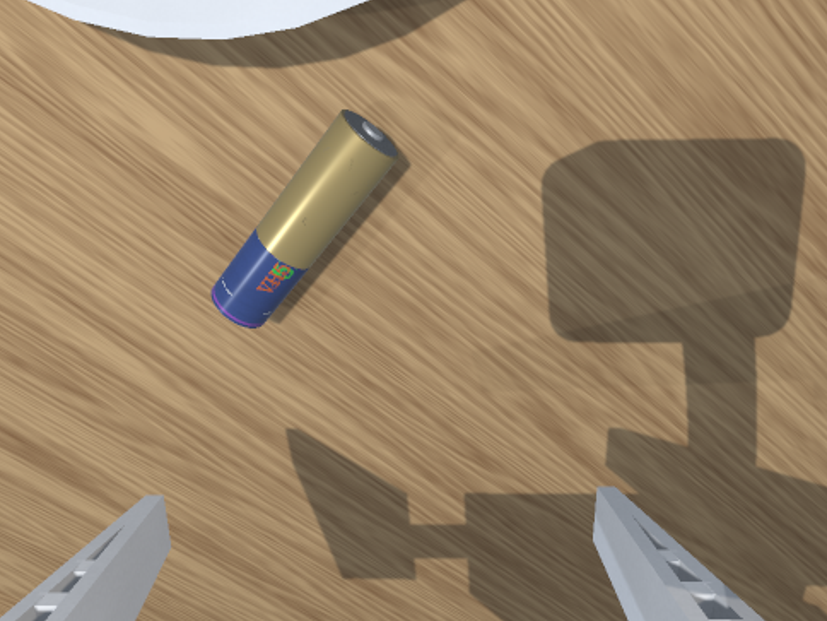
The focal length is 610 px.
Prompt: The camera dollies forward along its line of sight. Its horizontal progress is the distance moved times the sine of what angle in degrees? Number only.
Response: 29

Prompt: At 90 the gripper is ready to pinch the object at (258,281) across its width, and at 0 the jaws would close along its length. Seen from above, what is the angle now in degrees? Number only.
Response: 50

